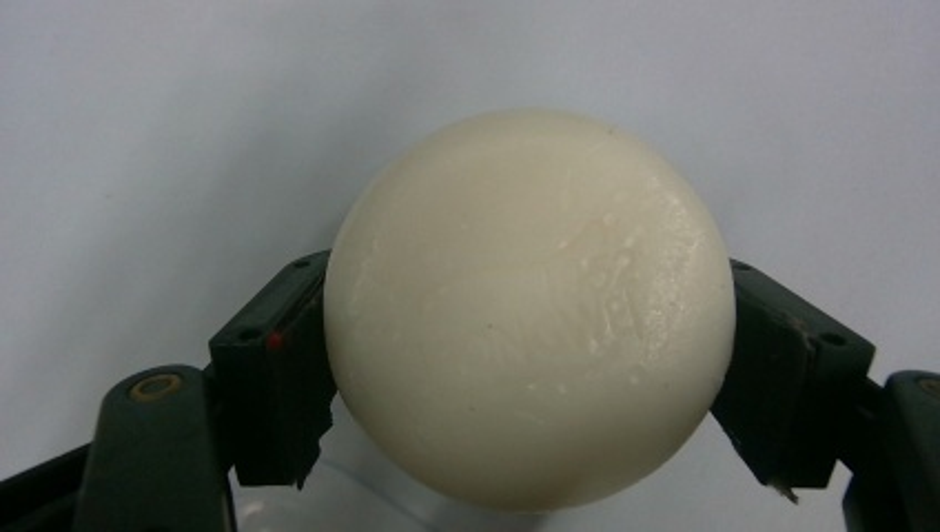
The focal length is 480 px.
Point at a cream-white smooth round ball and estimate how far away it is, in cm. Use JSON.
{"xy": [530, 293], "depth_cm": 6.6}
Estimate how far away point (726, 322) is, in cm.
7.1
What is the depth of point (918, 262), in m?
0.117
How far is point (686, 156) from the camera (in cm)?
11.9
